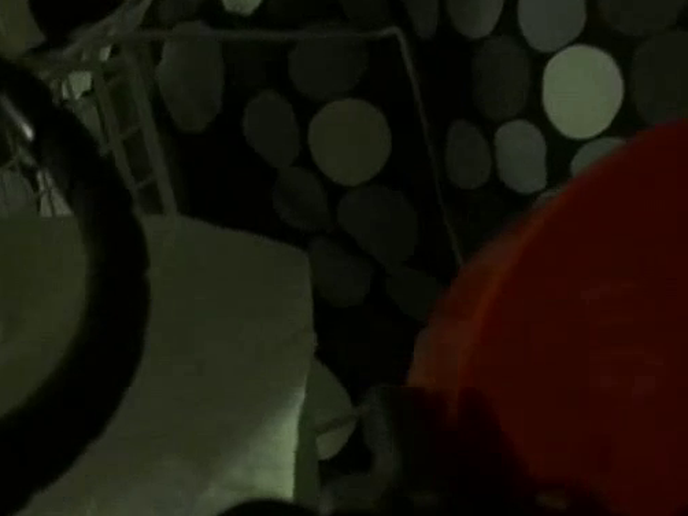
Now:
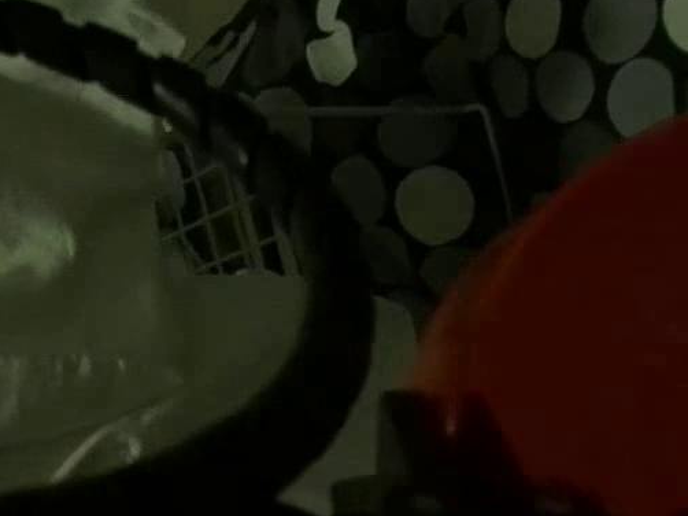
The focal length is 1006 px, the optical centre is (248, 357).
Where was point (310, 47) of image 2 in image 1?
out of view
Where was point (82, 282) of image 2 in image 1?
out of view
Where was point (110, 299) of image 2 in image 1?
out of view
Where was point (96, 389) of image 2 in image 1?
out of view
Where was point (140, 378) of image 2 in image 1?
out of view
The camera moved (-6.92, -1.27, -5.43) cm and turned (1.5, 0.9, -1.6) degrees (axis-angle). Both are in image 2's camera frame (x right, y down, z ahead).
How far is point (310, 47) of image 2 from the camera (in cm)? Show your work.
In image 1: out of view, so can't triangulate
Depth by eye ≈ 75.6 cm
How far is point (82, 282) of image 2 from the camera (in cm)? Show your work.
In image 1: out of view, so can't triangulate
Depth by eye ≈ 41.9 cm
